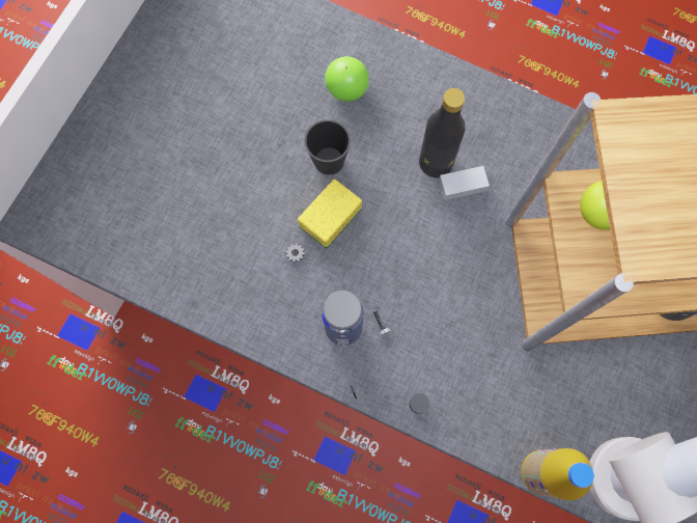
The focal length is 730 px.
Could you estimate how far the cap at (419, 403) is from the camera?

About 113 cm

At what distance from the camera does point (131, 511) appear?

About 173 cm

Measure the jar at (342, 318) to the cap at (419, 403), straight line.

About 21 cm

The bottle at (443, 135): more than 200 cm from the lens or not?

No

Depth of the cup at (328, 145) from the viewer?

About 125 cm

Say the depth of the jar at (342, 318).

About 103 cm

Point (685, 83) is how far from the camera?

About 201 cm

